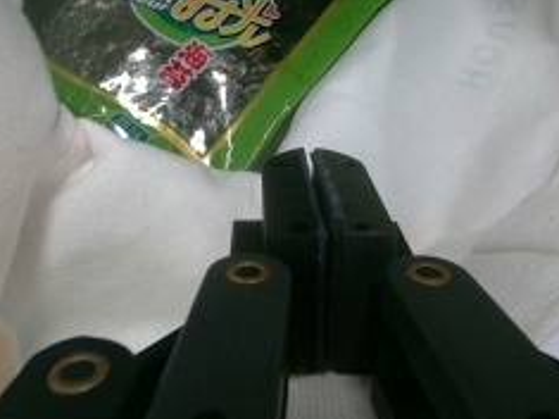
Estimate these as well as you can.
- From the camera, how far is the point at (305, 327), in centimetres? No need to be exact. Just the number.
= 9
- I need to know which is nearer the camera, the point at (374, 277) or the packet at (210, 29).
= point at (374, 277)
- Could you check if the point at (160, 270) is closer to the camera than 20 cm?
= yes
- Report the depth value at the point at (362, 363). In centimetres, please. No need to be exact. Just the number.
= 9
- The point at (495, 344) is how far from the camera, in centimetres? No need to be exact. Just the number.
= 6
- Which is at less depth: the point at (417, 265) or the point at (374, 63)?
= point at (417, 265)
